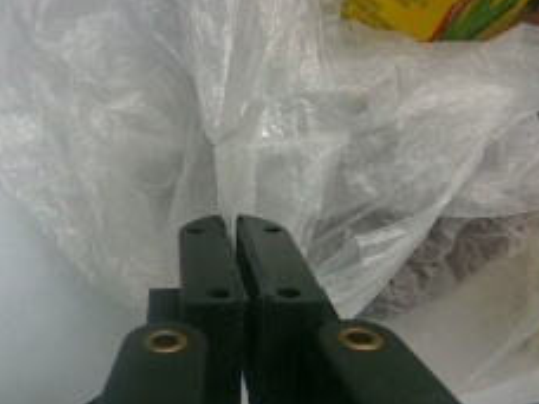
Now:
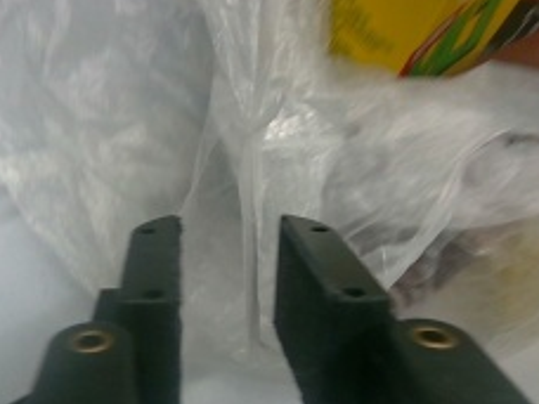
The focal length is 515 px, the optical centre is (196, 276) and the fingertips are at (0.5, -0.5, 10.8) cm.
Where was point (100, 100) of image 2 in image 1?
[95, 62]
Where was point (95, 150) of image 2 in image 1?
[88, 114]
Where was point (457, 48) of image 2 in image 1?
[495, 6]
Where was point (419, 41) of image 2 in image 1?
out of view
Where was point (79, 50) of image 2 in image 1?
[75, 7]
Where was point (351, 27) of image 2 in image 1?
out of view
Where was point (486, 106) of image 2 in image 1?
[516, 74]
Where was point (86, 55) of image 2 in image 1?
[83, 13]
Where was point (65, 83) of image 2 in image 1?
[58, 42]
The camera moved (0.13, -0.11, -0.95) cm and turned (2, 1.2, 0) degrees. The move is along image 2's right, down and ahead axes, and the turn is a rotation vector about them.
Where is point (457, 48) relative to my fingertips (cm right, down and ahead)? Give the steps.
Same point in image 1: (495, 6)
Lens distortion: small
With the camera's turn undone = (495, 6) rotated by (-2, -1.2, 0) degrees = (476, 31)
Parallax in x = 476 − 457 = 19 px
Pixels from centre = 476 − 196 = 280 px
Depth = (focal length × move right − pixels from centre × move ahead) ÷ parallax = (515 × 0.13 − 280 × (-0.95)) ÷ 19 = (66.95 − (-266)) ÷ 19 = 332.95 ÷ 19 = 17.5 cm
Right of the camera ≈ 9.0 cm
Down from the camera ≈ -7.9 cm
Offset = (right, down, depth) − fingertips = (9.0, -7.9, 17.5) − (0.5, -0.5, 10.8) = (8.5, -7.4, 6.7) cm
Between the fingers? no
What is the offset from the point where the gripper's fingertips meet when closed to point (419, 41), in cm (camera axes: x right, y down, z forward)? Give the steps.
Same point in image 1: out of view, so can't triangulate
Depth by eye ≈ 14.4 cm
Right of the camera = (x − centre x) × depth ÷ focal length = (419 − 196) × 14.4 ÷ 515 = 6.2 cm
Down from the camera = (y − centre y) × depth ÷ focal length = (41 − 276) × 14.4 ÷ 515 = -6.6 cm
Offset = (right, down, depth) − fingertips = (6.2, -6.6, 14.4) − (0.5, -0.5, 10.8) = (5.7, -6.1, 3.6) cm
Between the fingers? no
